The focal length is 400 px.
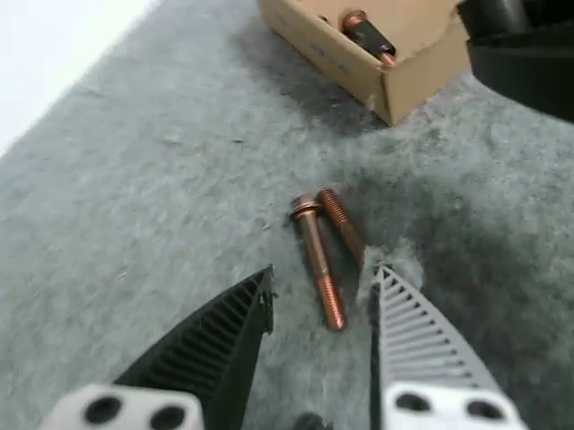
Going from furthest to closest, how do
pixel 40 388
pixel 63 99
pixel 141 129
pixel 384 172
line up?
pixel 63 99
pixel 141 129
pixel 40 388
pixel 384 172

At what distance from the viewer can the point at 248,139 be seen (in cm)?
28.0

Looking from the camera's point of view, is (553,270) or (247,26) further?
(247,26)

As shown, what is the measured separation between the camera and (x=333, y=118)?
261 mm

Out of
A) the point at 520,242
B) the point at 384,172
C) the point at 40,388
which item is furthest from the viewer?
the point at 40,388

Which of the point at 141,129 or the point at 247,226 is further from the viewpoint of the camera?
the point at 141,129

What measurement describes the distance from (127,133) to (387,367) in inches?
12.08

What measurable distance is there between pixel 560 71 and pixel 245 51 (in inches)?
10.40

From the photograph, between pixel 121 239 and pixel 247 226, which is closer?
pixel 247 226

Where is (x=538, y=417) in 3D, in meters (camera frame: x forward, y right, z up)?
(0.163, 0.102, -0.081)

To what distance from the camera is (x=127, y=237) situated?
0.283 m

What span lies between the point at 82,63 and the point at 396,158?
1.063ft

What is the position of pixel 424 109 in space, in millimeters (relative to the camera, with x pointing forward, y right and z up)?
(239, 81, 63)

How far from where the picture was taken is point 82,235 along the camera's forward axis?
300mm

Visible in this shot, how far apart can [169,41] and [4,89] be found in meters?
0.152

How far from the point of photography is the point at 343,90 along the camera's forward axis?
0.877 ft

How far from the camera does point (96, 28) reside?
382 millimetres

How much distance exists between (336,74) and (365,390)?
18.6 centimetres

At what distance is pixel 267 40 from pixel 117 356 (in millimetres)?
250

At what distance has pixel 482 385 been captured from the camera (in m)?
0.077

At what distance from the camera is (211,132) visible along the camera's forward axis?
0.297 metres

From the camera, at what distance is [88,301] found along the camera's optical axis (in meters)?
0.273

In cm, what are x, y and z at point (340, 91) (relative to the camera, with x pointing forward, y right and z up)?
(26.8, 3.5, 8.3)
